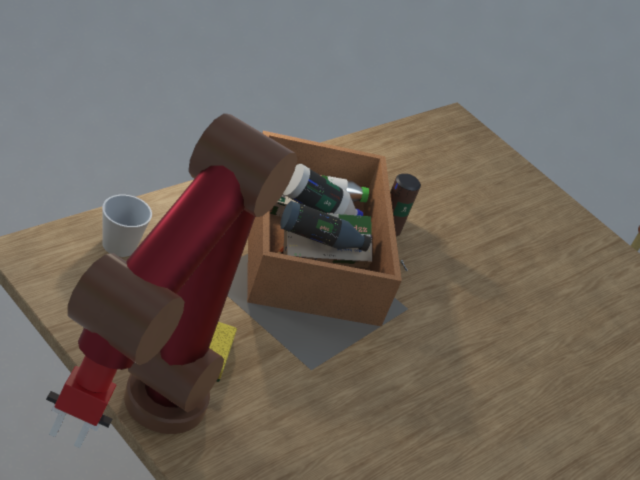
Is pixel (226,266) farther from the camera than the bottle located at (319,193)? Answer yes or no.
No.
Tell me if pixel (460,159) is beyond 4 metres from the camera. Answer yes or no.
No.
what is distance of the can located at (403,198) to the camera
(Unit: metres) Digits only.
2.38
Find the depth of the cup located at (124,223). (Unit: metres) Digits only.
2.21
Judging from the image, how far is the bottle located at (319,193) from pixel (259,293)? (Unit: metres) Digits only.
0.25
